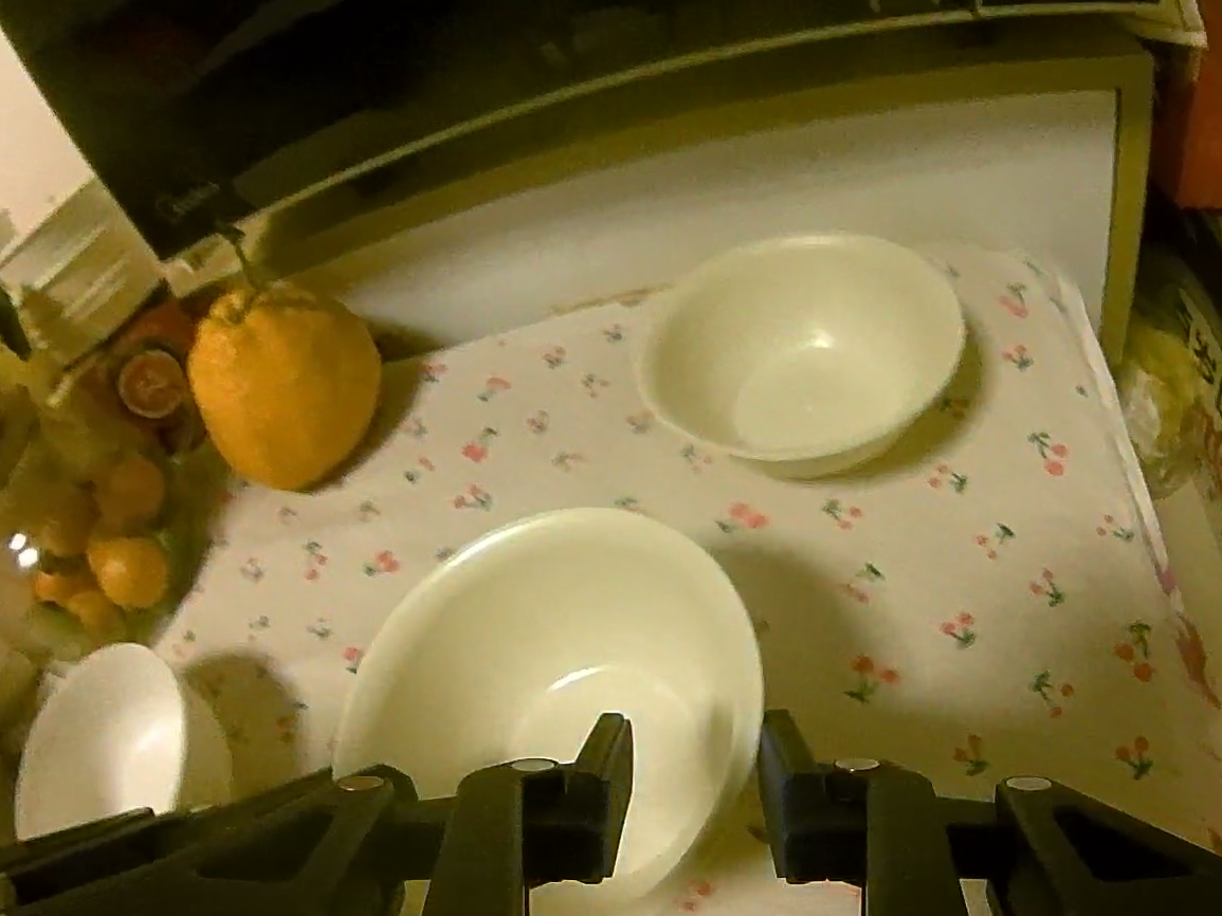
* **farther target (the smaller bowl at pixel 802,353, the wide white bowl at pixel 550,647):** smaller bowl
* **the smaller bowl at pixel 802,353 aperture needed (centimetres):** 11.4
